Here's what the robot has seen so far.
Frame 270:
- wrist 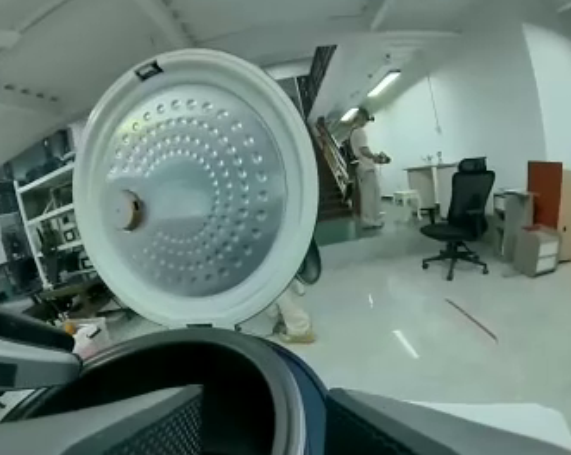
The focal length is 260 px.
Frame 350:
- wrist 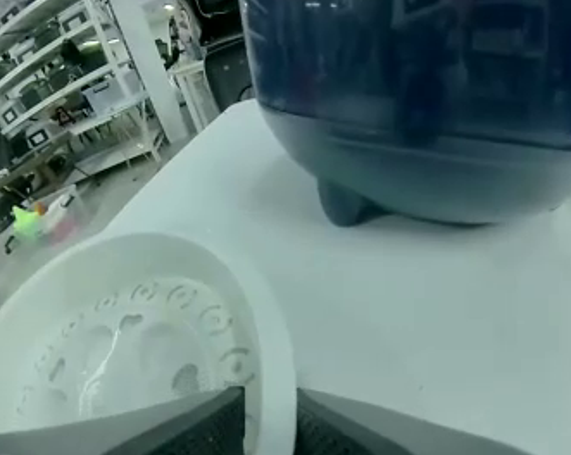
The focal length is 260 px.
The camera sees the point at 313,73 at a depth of 13 cm.
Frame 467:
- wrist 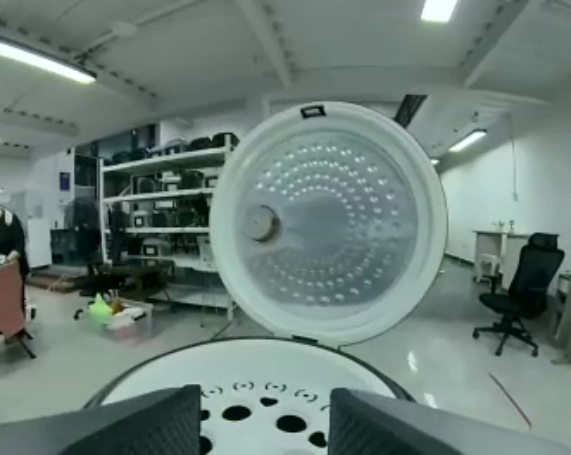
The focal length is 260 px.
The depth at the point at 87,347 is 179 cm.
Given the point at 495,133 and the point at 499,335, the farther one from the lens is the point at 495,133.
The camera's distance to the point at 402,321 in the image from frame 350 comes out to 13 cm.
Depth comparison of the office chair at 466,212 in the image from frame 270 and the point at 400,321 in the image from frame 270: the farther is the office chair at 466,212 in the image from frame 270.
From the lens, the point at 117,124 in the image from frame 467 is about 361 cm away.
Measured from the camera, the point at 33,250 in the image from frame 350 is 172 cm away.
